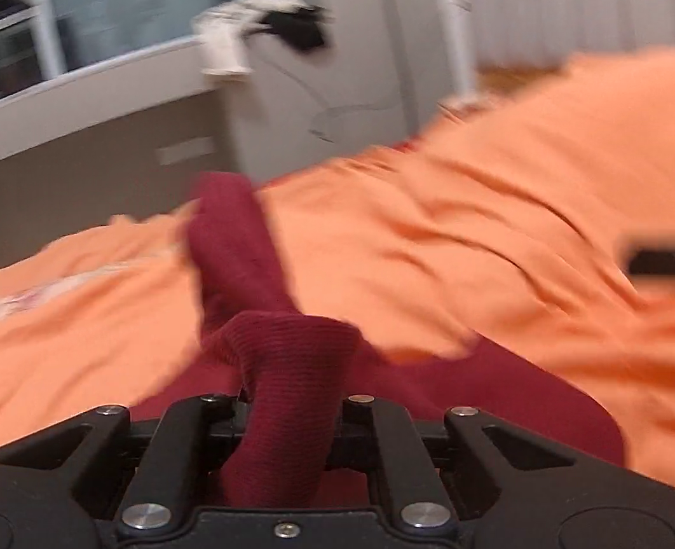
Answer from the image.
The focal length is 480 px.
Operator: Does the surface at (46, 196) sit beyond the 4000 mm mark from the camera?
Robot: no
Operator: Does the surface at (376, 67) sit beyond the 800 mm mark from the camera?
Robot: yes
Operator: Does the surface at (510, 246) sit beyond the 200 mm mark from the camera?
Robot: yes
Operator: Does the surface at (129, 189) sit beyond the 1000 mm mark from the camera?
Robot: yes
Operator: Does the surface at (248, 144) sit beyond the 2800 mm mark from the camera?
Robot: no
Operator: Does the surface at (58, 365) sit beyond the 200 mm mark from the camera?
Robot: yes
